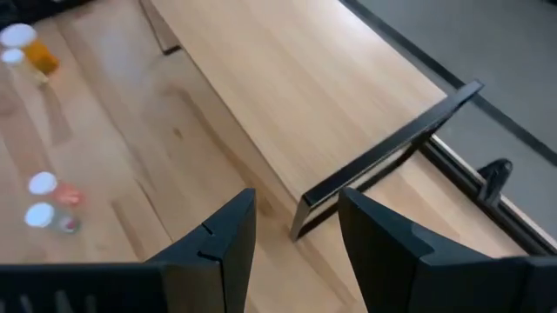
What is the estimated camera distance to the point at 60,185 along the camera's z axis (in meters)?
0.34

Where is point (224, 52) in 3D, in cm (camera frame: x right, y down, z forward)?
(-5.8, -11.1, 30.9)

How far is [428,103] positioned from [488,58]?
1.79 metres

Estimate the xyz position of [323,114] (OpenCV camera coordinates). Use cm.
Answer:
(4.5, -3.9, 27.5)

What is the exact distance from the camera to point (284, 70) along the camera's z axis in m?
0.30

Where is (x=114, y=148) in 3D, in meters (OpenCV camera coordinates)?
(-0.240, -0.009, 0.415)

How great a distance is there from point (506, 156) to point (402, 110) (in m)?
1.46

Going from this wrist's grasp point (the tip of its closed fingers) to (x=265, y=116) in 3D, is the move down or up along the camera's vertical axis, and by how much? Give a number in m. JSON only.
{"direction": "up", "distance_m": 0.054}

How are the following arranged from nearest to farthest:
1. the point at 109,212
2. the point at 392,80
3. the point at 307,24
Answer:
1. the point at 392,80
2. the point at 307,24
3. the point at 109,212

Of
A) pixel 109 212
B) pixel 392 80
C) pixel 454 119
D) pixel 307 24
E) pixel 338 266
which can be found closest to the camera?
pixel 392 80

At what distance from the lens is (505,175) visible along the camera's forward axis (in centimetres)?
36.9

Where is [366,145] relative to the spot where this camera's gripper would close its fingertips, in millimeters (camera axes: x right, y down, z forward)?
(72, -26, 152)

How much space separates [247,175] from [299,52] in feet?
0.59

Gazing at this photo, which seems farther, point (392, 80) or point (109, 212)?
point (109, 212)

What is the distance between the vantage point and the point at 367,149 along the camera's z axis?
10.22 inches

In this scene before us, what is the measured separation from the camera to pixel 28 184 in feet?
1.27

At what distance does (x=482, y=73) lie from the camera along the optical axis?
5.173 feet

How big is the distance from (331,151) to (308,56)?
11.7cm

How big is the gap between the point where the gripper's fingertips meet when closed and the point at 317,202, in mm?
97

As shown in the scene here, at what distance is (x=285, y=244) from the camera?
36.2 centimetres

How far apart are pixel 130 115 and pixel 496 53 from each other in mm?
2012

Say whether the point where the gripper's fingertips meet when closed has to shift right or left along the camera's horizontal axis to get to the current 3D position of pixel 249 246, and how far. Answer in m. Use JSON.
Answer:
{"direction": "left", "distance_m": 0.019}

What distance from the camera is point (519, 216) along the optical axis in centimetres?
36.6

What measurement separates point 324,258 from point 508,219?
0.25m

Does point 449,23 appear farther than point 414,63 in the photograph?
Yes

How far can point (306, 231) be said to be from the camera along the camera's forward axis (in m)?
0.37

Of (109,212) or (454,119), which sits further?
(454,119)
